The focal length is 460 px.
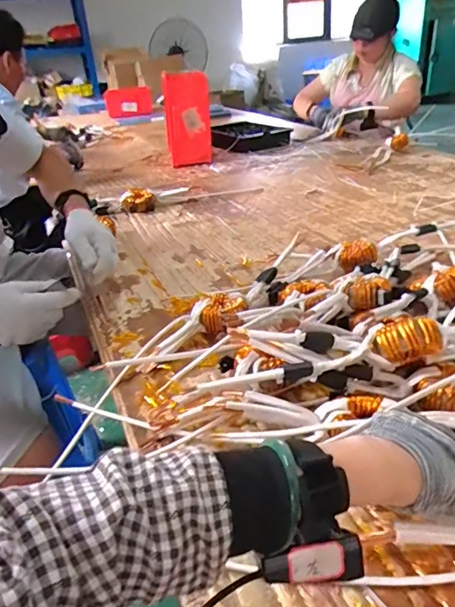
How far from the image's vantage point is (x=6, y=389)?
763 mm

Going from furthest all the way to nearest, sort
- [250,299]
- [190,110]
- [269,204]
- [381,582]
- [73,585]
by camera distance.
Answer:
[190,110] → [269,204] → [250,299] → [381,582] → [73,585]

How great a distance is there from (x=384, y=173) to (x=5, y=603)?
1.361 meters

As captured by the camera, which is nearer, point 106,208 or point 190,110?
point 106,208

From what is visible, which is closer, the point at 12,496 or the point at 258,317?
the point at 12,496

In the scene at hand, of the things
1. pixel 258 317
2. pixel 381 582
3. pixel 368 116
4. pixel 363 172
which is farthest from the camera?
pixel 368 116

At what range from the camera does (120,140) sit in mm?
2035

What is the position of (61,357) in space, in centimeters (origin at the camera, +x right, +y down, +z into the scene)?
(-59.6, 19.4, 165.7)

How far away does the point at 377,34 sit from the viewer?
74.55 inches

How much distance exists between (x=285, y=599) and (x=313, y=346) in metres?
0.245

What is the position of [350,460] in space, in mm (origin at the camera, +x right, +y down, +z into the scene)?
(83, 106, 311)

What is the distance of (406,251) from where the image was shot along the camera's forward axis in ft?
2.666

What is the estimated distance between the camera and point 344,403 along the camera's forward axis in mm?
478

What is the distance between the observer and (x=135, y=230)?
1.100m

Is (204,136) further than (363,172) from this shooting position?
Yes

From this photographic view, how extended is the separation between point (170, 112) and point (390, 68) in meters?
0.984

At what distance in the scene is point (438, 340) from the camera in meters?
0.500

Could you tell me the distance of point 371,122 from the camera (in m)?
1.762

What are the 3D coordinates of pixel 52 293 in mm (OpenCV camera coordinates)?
(-262, -15, 689)

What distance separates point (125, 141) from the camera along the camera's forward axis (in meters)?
2.027

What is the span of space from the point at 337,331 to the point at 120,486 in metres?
0.377

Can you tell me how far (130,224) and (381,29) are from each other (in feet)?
4.805

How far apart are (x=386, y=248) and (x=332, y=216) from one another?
0.277 m
